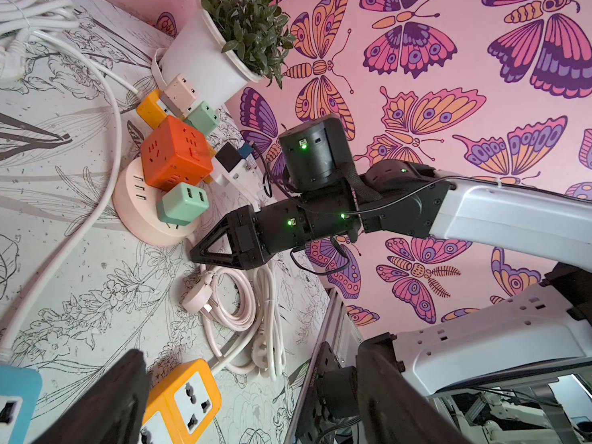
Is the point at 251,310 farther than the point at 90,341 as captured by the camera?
Yes

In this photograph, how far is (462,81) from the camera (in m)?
0.585

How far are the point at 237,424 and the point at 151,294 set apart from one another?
6.55 inches

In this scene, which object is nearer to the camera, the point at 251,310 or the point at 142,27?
the point at 251,310

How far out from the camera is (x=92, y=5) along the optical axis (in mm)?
377

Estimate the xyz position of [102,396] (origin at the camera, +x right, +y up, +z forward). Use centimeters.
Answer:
(-5.2, -4.4, 6.7)

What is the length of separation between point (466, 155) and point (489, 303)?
307 mm

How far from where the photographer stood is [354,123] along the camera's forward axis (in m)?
0.645

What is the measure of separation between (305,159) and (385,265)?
0.512 metres

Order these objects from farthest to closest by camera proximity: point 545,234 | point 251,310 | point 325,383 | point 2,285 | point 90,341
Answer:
point 325,383 → point 251,310 → point 545,234 → point 90,341 → point 2,285

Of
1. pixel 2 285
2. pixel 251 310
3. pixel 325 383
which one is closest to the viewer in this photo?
pixel 2 285

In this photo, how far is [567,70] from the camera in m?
0.551

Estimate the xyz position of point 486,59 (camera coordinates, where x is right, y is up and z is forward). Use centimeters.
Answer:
(35.7, 29.3, 57.0)

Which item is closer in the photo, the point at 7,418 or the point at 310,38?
the point at 7,418

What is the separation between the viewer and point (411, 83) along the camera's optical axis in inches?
23.77

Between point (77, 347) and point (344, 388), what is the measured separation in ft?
1.196

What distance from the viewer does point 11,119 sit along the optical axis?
212mm

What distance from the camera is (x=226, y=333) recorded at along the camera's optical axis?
341mm

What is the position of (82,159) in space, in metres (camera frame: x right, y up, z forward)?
(-0.232, 0.064, 0.259)

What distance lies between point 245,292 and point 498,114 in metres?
0.581

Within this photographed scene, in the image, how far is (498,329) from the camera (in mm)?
350

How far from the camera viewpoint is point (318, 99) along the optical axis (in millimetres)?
651

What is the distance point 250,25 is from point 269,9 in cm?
3.7
